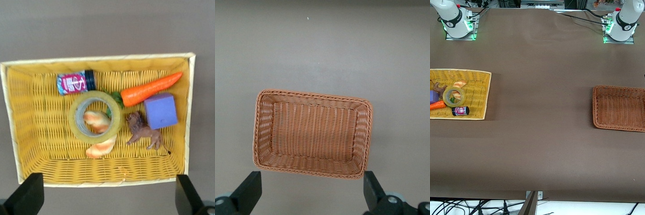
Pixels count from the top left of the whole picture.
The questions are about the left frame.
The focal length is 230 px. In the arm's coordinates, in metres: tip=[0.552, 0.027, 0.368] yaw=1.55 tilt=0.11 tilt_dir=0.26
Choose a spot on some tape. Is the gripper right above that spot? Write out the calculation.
Tape: pixel (74, 118)
Going straight down, the gripper lands at: (115, 88)
Error right in the picture ≈ -0.087 m
Error up in the picture ≈ -0.054 m
Picture right, in the arm's axes = (cos(yaw), sin(yaw)) = (cos(1.55), sin(1.55)) = (0.021, 1.000)
Picture up, in the arm's axes = (-sin(yaw), cos(yaw)) = (-1.000, 0.021)
Move = error right * picture right + error up * picture up = -0.087 * (0.021, 1.000) + (-0.054) * (-1.000, 0.021) = (0.052, -0.088) m
Target = tip + move = (0.552, 0.027) + (0.052, -0.088) = (0.604, -0.061) m
Distance to move = sqrt(0.052^2 + (-0.088)^2) = 0.102 m
Lined up (within 0.02 m)? 0.102 >= 0.02, so no
